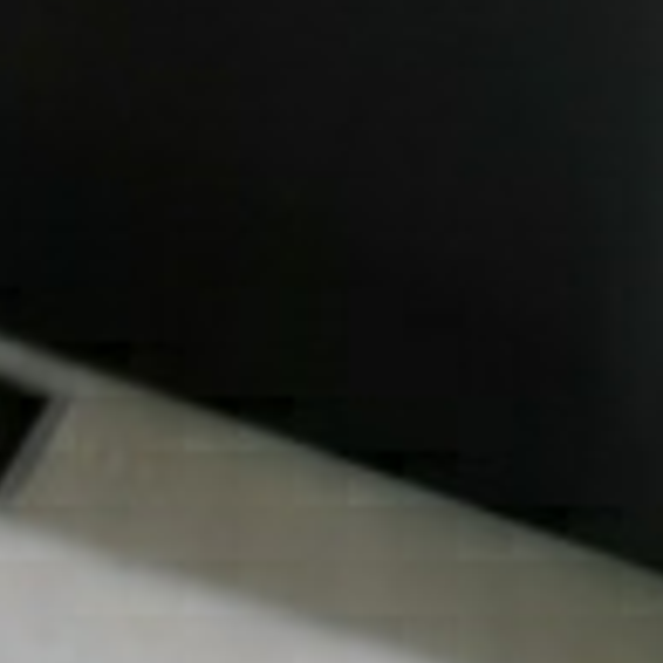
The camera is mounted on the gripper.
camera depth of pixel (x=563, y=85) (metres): 0.137
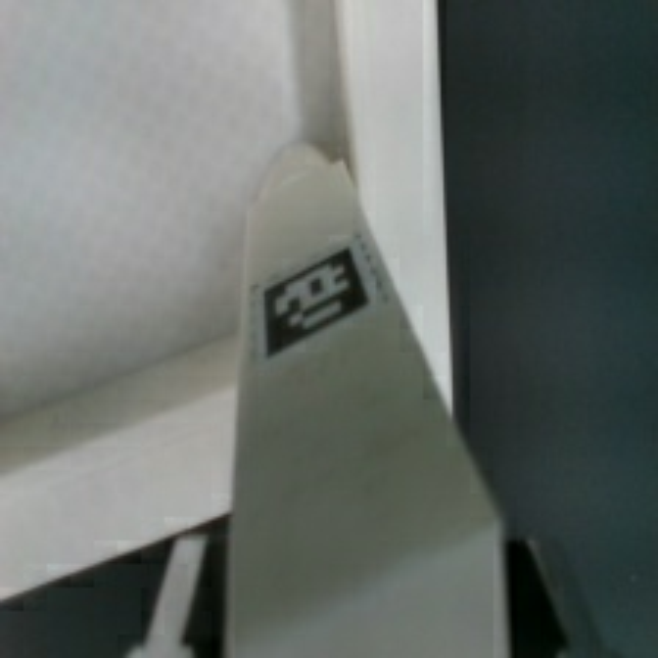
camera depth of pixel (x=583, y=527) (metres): 0.230
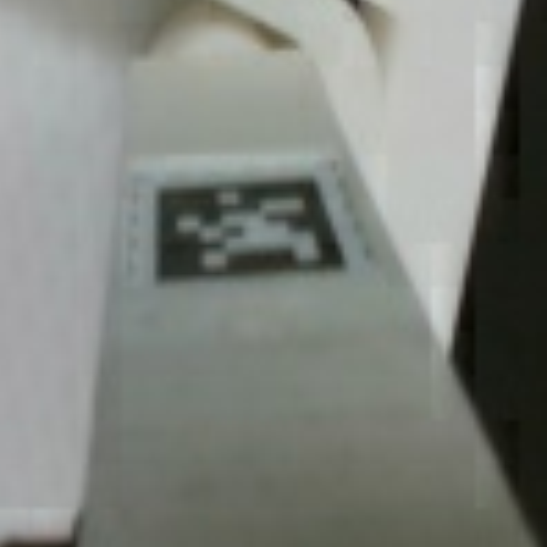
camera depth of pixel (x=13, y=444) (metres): 0.184
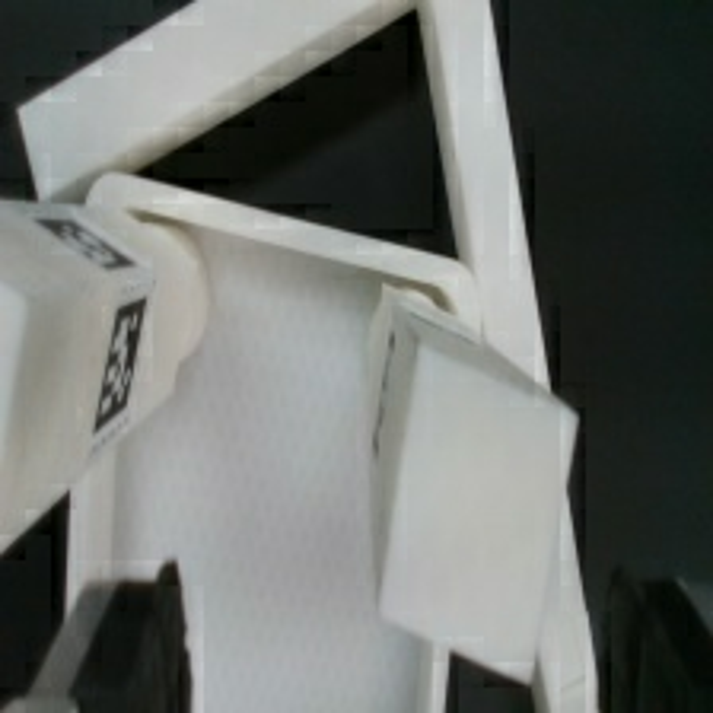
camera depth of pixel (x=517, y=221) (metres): 0.190
